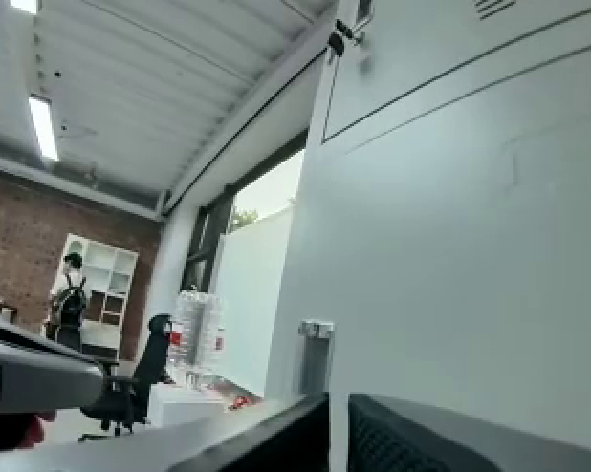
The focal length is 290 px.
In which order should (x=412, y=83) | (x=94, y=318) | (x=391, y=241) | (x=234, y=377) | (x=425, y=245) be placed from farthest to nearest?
(x=94, y=318), (x=234, y=377), (x=412, y=83), (x=391, y=241), (x=425, y=245)

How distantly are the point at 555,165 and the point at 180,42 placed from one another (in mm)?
2294

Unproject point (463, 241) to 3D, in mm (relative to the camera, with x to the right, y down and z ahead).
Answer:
(83, 2, 127)

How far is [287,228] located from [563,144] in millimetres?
1811

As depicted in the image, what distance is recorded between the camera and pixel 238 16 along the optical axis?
60.59 inches

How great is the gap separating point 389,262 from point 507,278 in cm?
7.1

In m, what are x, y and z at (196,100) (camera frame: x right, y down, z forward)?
(-0.861, -1.142, 2.322)

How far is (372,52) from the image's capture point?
0.262 metres

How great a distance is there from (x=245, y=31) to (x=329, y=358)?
204.0 cm

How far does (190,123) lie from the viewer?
2628mm

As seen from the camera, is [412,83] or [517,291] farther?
[412,83]

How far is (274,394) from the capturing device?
0.220 meters

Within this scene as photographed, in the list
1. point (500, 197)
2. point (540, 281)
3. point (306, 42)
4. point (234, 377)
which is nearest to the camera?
point (540, 281)

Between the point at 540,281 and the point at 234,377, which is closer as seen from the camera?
the point at 540,281

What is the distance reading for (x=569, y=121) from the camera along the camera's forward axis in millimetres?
94

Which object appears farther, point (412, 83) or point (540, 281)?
point (412, 83)

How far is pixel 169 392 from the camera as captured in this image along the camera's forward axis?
115.0 cm

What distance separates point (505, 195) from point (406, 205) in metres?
0.061

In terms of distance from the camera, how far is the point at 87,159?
11.141 ft

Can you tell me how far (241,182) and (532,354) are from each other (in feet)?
9.809

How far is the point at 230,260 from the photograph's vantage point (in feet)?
8.590

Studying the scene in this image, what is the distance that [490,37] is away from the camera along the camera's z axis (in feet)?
0.471

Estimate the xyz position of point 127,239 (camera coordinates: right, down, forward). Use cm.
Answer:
(-241.7, 4.1, 395.7)
